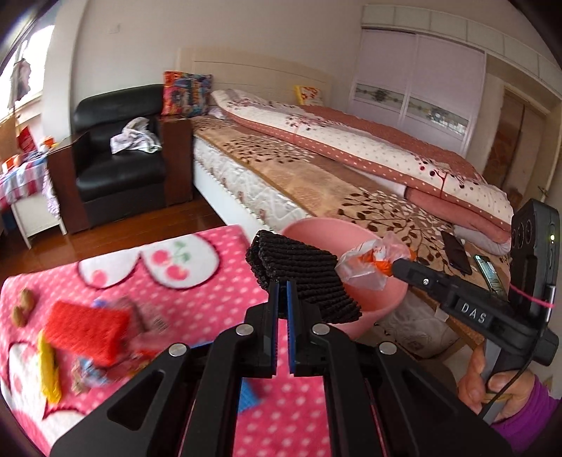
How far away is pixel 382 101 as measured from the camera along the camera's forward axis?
2.209 metres

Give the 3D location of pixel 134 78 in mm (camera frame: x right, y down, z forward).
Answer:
(-1133, -1173, 1046)

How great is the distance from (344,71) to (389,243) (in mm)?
2986

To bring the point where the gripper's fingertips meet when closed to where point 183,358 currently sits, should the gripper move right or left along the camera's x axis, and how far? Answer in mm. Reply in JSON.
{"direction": "left", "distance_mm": 36}

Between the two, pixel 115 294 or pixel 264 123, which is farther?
pixel 264 123

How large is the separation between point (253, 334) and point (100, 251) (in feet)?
4.028

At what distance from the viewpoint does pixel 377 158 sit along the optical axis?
60.3 centimetres

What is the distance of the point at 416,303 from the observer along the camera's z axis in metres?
0.367

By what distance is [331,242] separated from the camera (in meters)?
0.425

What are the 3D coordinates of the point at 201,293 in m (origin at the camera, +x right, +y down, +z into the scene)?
(-0.107, 0.082, 0.266)

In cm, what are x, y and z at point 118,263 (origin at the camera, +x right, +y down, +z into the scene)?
(-24.9, 4.9, 25.8)

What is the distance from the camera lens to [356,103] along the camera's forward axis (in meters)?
2.514

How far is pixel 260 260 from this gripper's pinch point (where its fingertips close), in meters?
0.026

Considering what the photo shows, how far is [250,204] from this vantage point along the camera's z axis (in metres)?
0.785

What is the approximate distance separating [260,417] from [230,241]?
0.260m

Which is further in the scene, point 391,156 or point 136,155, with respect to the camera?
point 136,155

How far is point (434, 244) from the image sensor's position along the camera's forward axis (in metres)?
0.414

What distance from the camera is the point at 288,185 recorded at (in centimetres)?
60.1

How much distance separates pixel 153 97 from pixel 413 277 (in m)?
1.737

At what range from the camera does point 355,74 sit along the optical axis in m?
2.314

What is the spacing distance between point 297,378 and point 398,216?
0.449 metres

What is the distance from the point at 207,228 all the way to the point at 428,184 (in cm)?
105.7

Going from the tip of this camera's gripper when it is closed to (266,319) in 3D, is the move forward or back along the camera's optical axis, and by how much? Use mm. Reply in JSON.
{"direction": "back", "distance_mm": 44}

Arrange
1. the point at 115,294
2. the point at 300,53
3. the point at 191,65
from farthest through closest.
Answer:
the point at 300,53
the point at 191,65
the point at 115,294

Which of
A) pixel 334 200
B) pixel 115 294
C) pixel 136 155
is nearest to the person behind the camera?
pixel 115 294

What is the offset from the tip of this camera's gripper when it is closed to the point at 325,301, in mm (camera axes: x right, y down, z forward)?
(29, 12, 9)

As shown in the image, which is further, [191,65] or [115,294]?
[191,65]
